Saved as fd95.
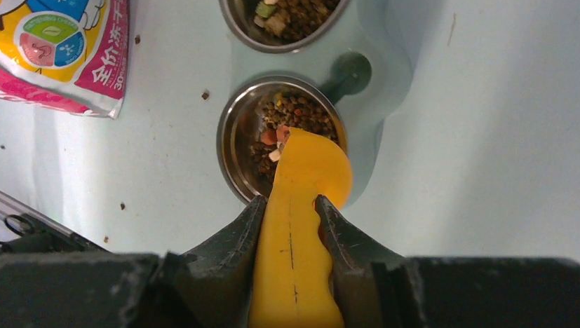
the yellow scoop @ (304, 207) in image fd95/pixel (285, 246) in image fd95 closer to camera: pixel (285, 246) in image fd95
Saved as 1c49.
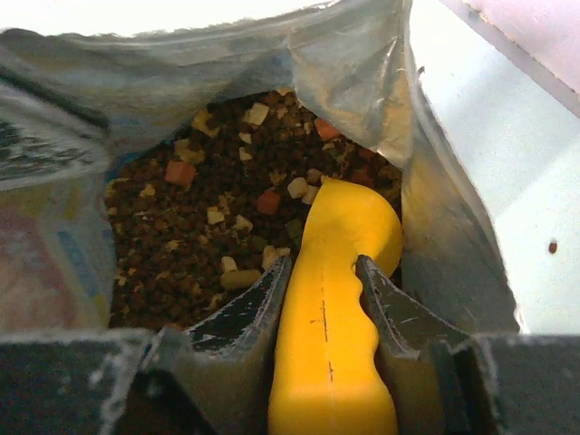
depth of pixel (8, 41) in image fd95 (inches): 10.8
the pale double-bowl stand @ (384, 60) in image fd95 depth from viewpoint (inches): 9.2
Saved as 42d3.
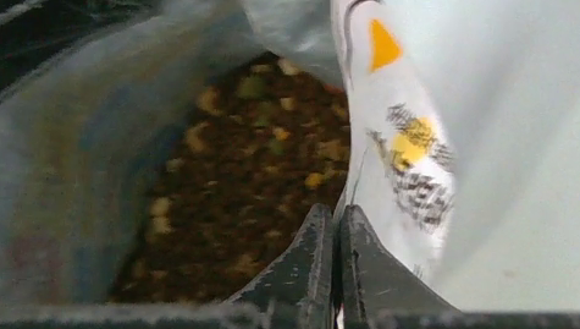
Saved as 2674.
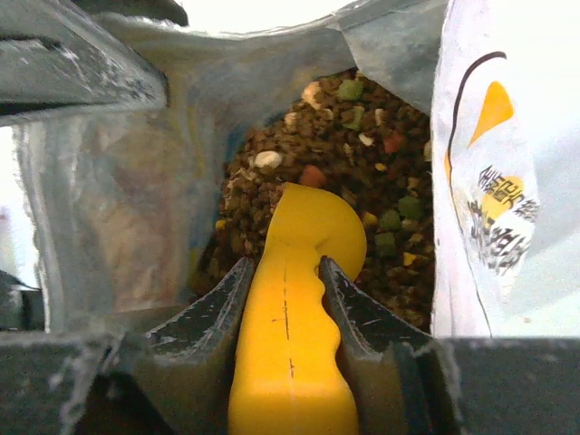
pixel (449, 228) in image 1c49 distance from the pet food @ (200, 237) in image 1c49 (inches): 6.4
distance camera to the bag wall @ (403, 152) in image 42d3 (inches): 6.1
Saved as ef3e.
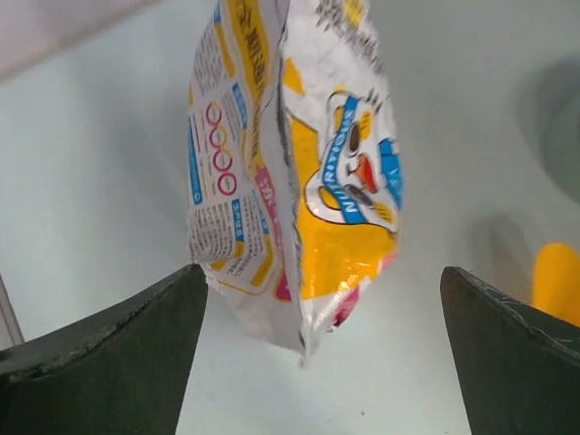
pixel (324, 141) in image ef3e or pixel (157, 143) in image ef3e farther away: pixel (157, 143) in image ef3e
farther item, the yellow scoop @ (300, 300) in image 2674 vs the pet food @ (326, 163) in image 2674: pet food
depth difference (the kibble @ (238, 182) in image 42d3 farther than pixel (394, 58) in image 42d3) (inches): 5.4
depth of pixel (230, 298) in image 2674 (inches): 4.0
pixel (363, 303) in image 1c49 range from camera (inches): 4.0
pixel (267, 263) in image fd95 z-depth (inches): 3.4
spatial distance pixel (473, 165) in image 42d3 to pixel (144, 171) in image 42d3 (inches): 9.8
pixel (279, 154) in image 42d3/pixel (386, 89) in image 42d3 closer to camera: pixel (386, 89) in image 42d3
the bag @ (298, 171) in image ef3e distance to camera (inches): 10.2
